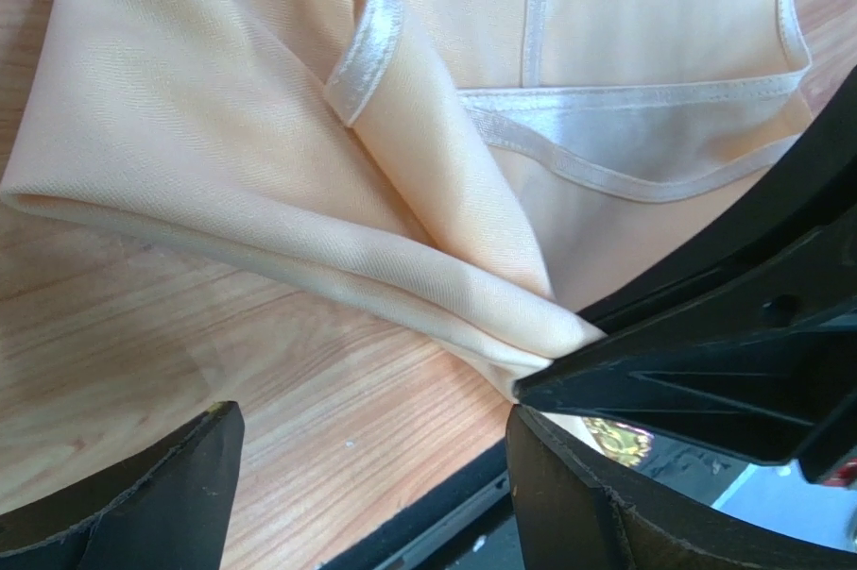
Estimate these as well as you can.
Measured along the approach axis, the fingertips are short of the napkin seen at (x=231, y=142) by 45 millimeters.
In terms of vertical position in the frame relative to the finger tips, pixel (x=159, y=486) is further down.
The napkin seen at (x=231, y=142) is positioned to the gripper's left.
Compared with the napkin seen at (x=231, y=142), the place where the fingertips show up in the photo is lower.
